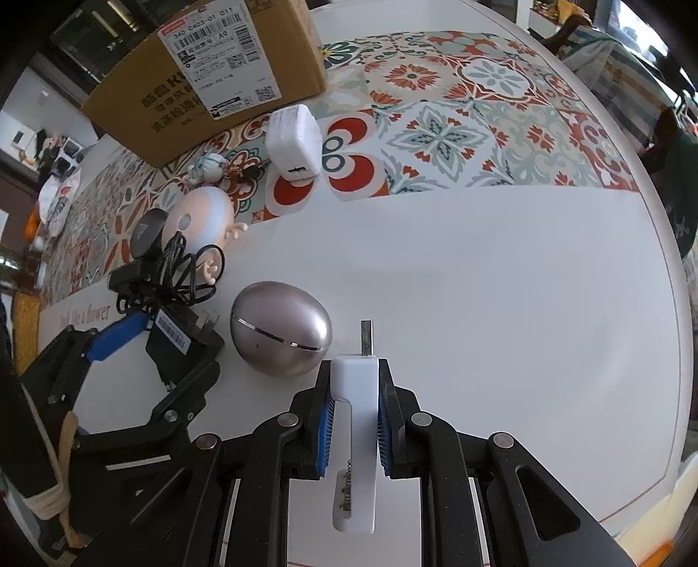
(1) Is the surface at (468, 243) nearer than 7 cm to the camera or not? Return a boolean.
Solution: False
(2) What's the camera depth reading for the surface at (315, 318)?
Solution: 13.5 cm.
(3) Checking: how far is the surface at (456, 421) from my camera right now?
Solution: 13.2 cm.
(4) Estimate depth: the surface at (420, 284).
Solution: 15.1 cm.
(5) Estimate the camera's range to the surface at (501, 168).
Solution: 15.4 cm.
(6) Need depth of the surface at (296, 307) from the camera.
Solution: 13.6 cm.
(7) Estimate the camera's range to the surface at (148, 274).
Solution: 18.6 cm.
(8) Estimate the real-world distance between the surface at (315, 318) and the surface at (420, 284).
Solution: 6.3 cm.
